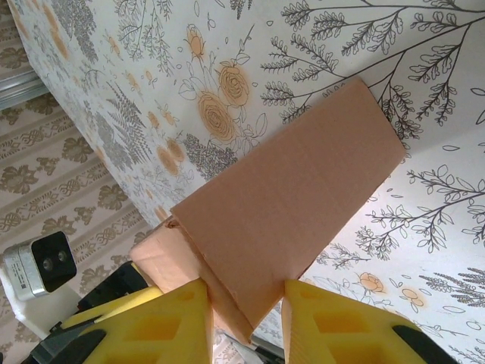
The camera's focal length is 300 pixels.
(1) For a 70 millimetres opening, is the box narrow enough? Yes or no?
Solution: Yes.
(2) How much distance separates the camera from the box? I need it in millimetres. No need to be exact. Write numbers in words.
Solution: One hundred one millimetres.
